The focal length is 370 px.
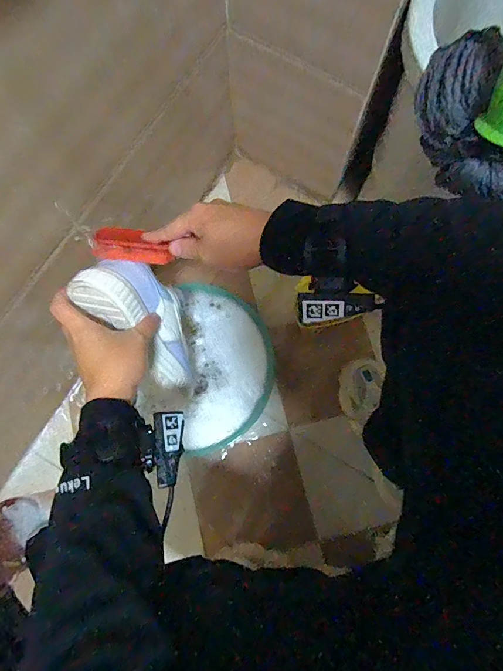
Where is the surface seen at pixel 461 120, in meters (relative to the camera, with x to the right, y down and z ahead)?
(0.210, -0.215, 0.371)

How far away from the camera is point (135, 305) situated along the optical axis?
41.0 centimetres

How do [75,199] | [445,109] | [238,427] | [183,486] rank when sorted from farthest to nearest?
[183,486]
[238,427]
[75,199]
[445,109]

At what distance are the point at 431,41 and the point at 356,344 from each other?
0.45 m

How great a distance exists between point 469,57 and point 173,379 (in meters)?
0.48

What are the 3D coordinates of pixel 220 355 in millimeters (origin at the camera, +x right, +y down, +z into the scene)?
(-58, 36, 679)

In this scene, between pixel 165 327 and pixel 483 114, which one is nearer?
pixel 483 114

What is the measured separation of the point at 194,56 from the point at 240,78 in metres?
0.12

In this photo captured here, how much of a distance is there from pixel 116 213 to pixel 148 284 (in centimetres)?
29.1

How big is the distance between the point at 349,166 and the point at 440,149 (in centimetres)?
34.3

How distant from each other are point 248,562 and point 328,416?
315mm

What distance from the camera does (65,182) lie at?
1.698 feet

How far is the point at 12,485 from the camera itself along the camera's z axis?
2.375 feet

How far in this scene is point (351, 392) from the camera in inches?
28.35

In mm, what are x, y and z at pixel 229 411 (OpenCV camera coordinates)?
(-39, 135, 656)

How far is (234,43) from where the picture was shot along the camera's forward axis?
60.2 cm

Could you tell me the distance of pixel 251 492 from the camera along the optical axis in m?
0.75

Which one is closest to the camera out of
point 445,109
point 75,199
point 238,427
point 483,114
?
point 483,114

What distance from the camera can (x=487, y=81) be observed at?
34.3 centimetres

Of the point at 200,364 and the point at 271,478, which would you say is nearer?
the point at 200,364

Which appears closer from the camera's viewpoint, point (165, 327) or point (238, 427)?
point (165, 327)

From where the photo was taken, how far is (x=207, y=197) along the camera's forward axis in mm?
846

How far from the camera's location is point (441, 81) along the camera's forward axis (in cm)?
38.4
